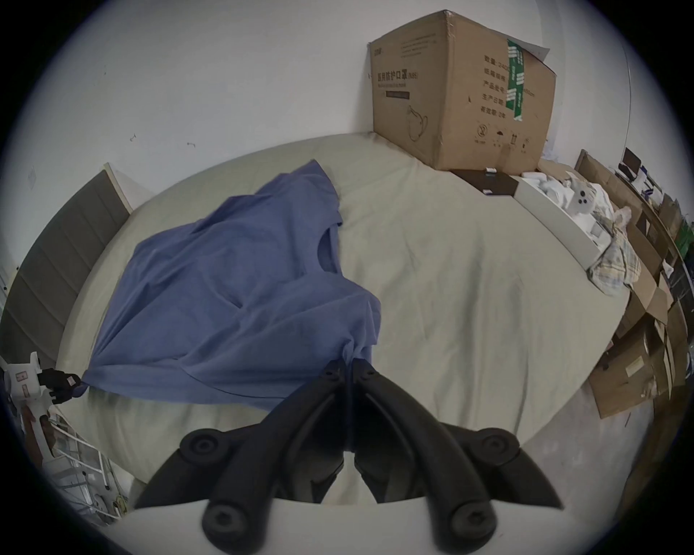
how far away is point (x=282, y=431) from the camera in this shot
Use a full sentence.
The depth of point (x=282, y=431) is 0.053 m.
Using depth, how far is point (x=419, y=130) from point (x=342, y=173)? Use a full sentence.
The direct distance between point (x=419, y=130) and point (x=342, y=173) works out to 0.313 m.
Range to point (x=419, y=130)? Use a full sentence.
Point (x=419, y=130) is at a depth of 0.520 m.
Depth reading at point (x=183, y=296)? Use a full sentence.
In this image, the depth of point (x=183, y=296) is roughly 0.242 m.
What's the z-distance of point (x=189, y=295) from the camera? Use a full sentence.
The distance between the lens and point (x=189, y=295) is 0.242 m.
